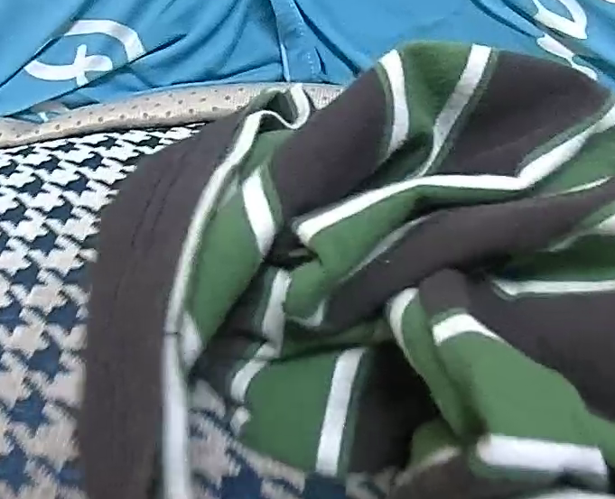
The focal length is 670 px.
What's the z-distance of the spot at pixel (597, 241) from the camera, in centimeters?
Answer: It's about 15cm away.
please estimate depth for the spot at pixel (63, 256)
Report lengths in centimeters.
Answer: 27cm, roughly.
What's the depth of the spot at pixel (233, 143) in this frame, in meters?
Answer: 0.21m.
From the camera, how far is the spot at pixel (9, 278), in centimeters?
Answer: 26cm.
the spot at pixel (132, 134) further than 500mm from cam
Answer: No
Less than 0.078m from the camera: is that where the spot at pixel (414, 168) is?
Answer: No
